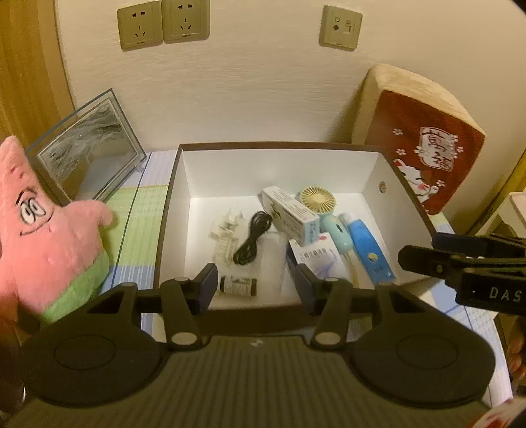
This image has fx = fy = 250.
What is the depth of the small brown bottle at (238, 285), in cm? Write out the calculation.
Physical size: about 2.7 cm
Edge pixels: (237, 297), (239, 277)
Apparent size = sqrt((239 - 237)^2 + (297 - 277)^2) = 20 px
Depth = focal length * physical size / apparent size = 250 * 2.7 / 20 = 33.8 cm
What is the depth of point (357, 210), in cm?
43.5
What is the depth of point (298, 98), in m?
0.486
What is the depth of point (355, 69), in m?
0.442
